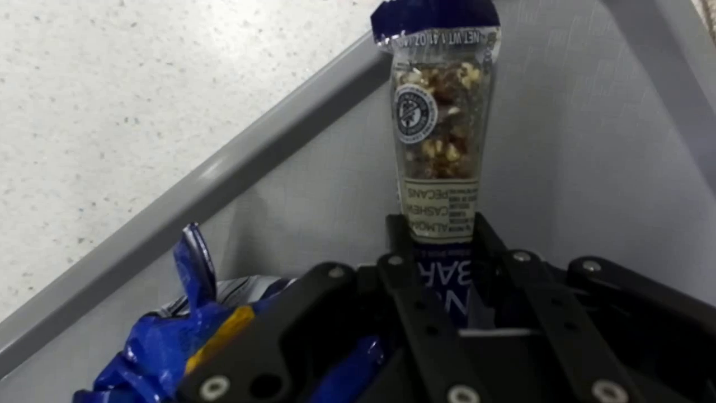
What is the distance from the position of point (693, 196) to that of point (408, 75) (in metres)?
0.159

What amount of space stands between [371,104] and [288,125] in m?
0.038

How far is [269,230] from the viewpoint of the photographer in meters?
0.194

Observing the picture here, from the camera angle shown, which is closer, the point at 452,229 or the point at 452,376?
the point at 452,376

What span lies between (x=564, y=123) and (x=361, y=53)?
0.320 feet

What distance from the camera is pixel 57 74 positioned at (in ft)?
0.586

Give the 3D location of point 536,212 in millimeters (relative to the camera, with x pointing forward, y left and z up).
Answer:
(196, -84, -5)

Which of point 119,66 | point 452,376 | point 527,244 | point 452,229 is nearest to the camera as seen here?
point 452,376

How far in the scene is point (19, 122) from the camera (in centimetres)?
18.3

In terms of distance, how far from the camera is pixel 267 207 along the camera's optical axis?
0.627ft

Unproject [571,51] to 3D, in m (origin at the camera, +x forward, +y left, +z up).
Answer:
(0.180, -0.093, 0.066)

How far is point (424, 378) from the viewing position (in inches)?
2.92

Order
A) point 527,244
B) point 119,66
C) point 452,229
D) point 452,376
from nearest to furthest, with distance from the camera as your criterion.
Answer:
point 452,376 → point 452,229 → point 119,66 → point 527,244

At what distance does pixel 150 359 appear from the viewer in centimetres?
15.5

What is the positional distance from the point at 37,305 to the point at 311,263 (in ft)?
0.410

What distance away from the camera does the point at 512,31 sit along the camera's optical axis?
17.7 cm

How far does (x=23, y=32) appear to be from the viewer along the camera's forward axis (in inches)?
6.89

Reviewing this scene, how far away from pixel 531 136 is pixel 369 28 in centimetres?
8.8

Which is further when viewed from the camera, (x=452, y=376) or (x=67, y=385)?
(x=67, y=385)

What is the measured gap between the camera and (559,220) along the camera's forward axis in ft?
0.647

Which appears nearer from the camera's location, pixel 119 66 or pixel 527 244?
pixel 119 66

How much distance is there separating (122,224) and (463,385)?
0.179 m

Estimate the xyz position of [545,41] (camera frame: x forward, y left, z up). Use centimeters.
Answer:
(17.9, -8.0, 7.0)
